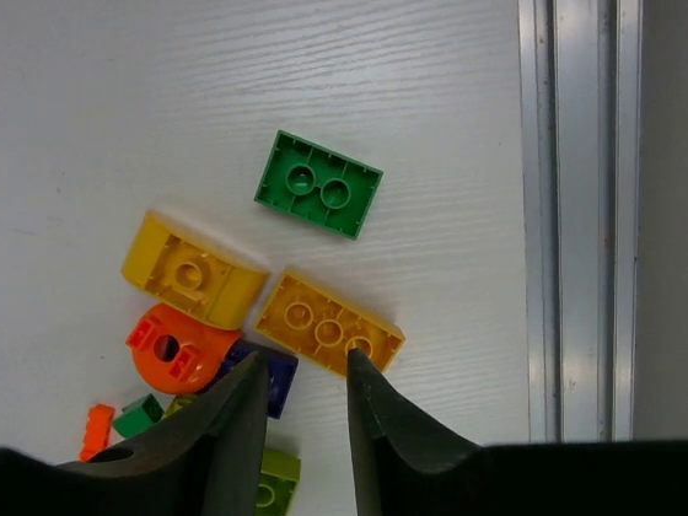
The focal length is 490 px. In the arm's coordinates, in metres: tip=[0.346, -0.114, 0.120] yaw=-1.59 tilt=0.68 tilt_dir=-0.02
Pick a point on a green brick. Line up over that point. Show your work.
Green brick: pixel (321, 183)
Going straight down, the gripper lands at: (313, 308)
Offset right in the picture ≈ 0.005 m
Offset up in the picture ≈ 0.056 m
Picture right, in the arm's axes = (cos(yaw), sin(yaw)) = (cos(-1.59), sin(-1.59)) = (-0.019, -1.000)
Picture up, in the arm's axes = (-sin(yaw), cos(yaw)) = (1.000, -0.019)
Move = offset right × picture right + offset up × picture up = 0.005 × (-0.019, -1.000) + 0.056 × (1.000, -0.019) = (0.056, -0.006) m
New position = tip + move = (0.346, -0.114) + (0.056, -0.006) = (0.402, -0.120) m
Length of the move = √(0.056² + (-0.006)²) = 0.056 m
Lined up to begin with (within 0.02 m)? 0.056 ≥ 0.02, so no
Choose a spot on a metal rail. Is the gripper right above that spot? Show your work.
Metal rail: pixel (575, 220)
Going straight down, the gripper lands at: (313, 308)
Offset right in the picture ≈ 0.134 m
Offset up in the picture ≈ 0.038 m
Picture right, in the arm's axes = (cos(yaw), sin(yaw)) = (cos(-1.59), sin(-1.59)) = (-0.019, -1.000)
Picture up, in the arm's axes = (-sin(yaw), cos(yaw)) = (1.000, -0.019)
Move = offset right × picture right + offset up × picture up = 0.134 × (-0.019, -1.000) + 0.038 × (1.000, -0.019) = (0.035, -0.135) m
New position = tip + move = (0.346, -0.114) + (0.035, -0.135) = (0.381, -0.249) m
Length of the move = √(0.035² + (-0.135)²) = 0.139 m
Lined up (within 0.02 m)? 0.139 ≥ 0.02, so no
